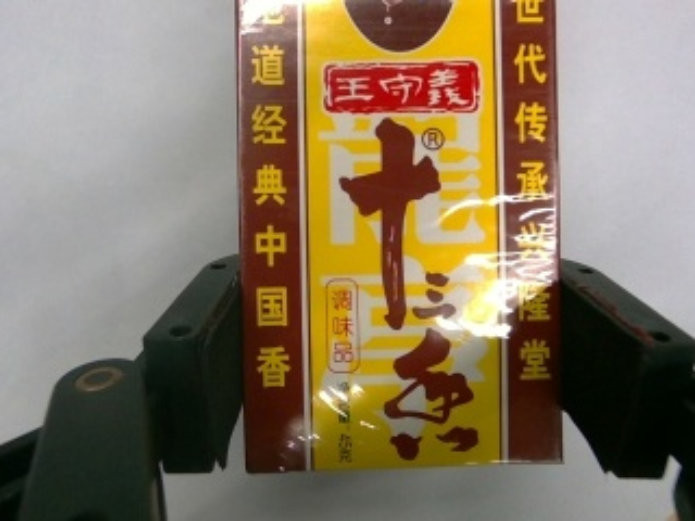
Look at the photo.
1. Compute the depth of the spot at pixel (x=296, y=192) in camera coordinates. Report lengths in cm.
7.7 cm
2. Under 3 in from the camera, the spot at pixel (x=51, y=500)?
yes
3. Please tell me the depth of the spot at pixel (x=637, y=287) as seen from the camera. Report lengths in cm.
12.5 cm
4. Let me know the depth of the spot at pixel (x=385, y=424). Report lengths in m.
0.079 m
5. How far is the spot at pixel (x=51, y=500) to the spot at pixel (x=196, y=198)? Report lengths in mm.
92 mm
